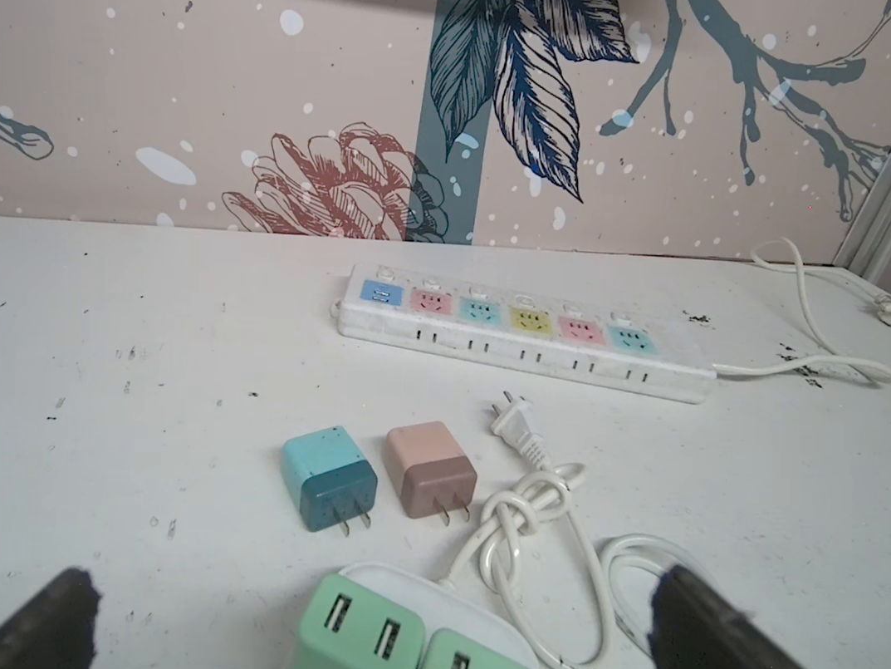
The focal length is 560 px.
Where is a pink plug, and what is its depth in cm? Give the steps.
Position in the image: (427, 469)
Endpoints: (390, 477), (467, 458)
Size in the image = √((467 − 390)² + (477 − 458)²) = 79 px
Real size ≈ 4.6 cm
Depth = focal length × real size ÷ size in the image = 560 × 4.6 ÷ 79 = 32.6 cm
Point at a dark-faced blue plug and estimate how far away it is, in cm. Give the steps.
Position in the image: (326, 486)
Endpoints: (292, 498), (371, 465)
Size in the image = √((371 − 292)² + (498 − 465)²) = 86 px
Real size ≈ 4.5 cm
Depth = focal length × real size ÷ size in the image = 560 × 4.5 ÷ 86 = 29.3 cm
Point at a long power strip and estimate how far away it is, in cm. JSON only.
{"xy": [516, 330], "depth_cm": 45.3}
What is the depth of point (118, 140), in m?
0.597
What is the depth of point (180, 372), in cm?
40.1
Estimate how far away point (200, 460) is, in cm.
33.4
